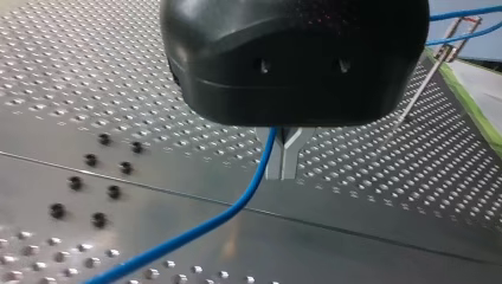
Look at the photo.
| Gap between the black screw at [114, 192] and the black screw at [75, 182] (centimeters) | 2.1 cm |
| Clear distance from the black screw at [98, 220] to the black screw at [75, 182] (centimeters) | 3.2 cm |
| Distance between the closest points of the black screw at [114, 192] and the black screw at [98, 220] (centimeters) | 2.2 cm |
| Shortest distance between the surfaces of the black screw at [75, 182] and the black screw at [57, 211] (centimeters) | 2.2 cm |
